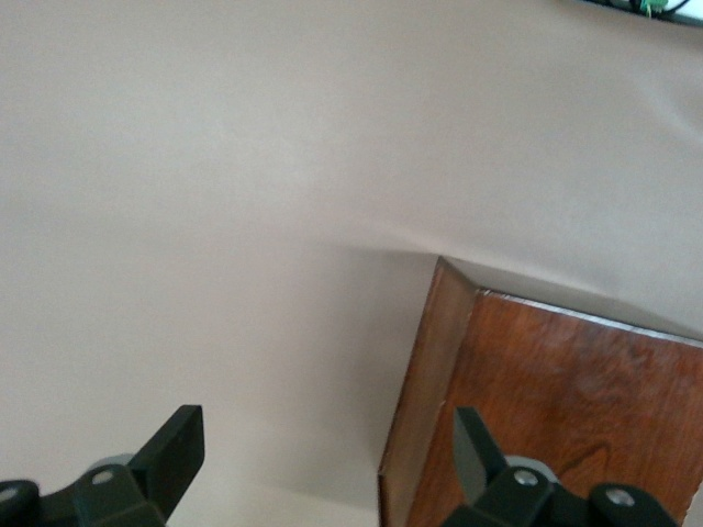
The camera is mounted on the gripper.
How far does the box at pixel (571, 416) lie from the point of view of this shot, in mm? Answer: 393 mm from the camera.
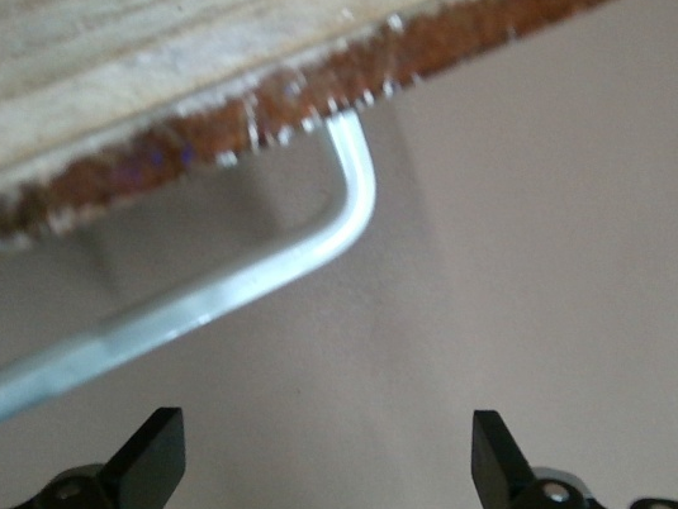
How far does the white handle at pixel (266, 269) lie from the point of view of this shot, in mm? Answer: 166 mm from the camera.
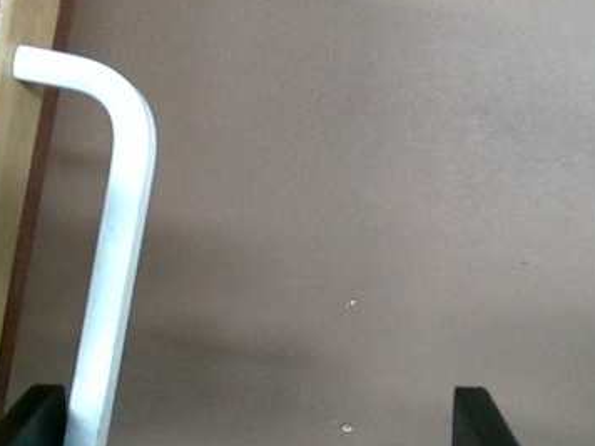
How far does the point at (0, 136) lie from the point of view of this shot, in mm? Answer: 137 mm from the camera.
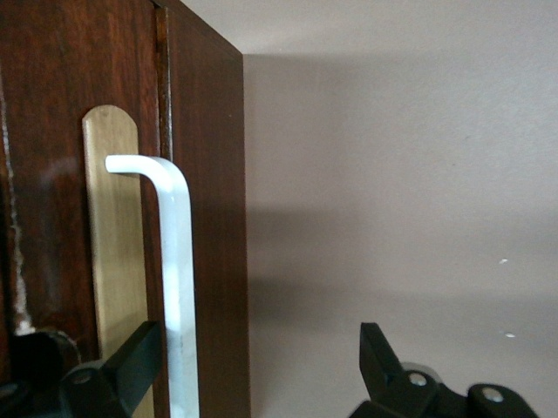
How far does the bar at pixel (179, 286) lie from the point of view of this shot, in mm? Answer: 135 mm from the camera.
